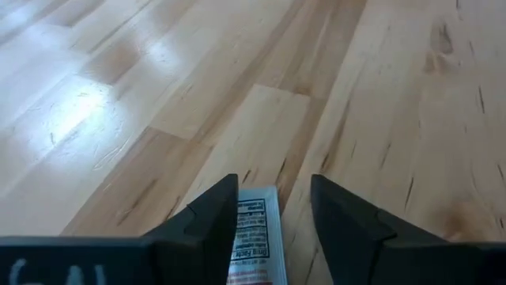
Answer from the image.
Measured in the wrist cam image, the small white packet at column 254, row 242's vertical distance from the end effector's aim line is 1.6 cm down.
The sideways correction needed to align the end effector with the small white packet at column 254, row 242 is 1.0 cm left.
